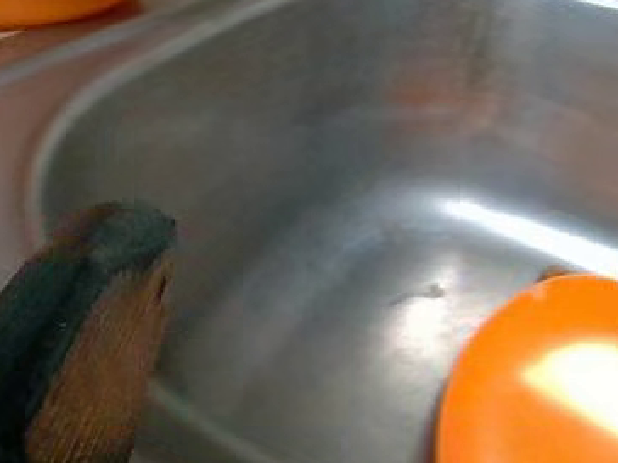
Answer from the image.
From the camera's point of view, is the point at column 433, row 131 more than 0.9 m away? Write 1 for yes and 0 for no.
0

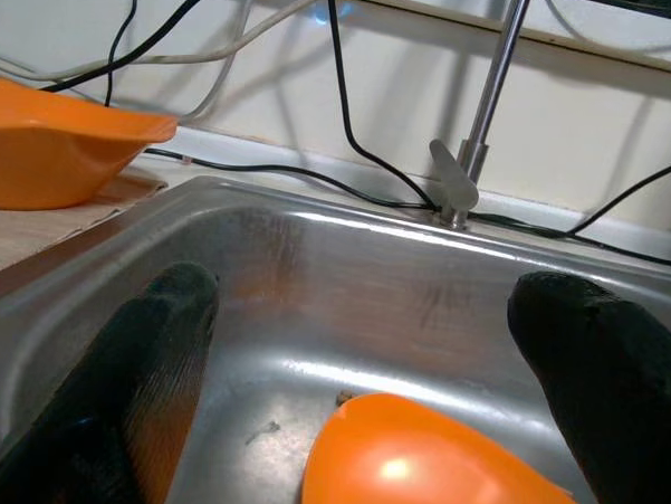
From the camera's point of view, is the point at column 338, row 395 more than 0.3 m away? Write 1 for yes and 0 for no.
1

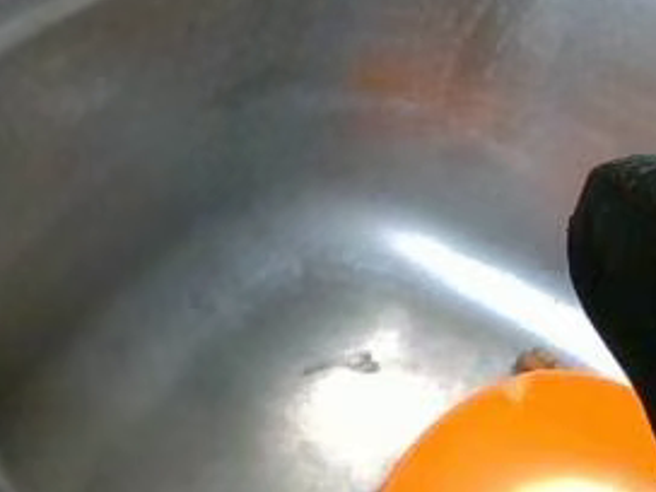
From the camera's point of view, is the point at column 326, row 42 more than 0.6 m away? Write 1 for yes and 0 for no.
0

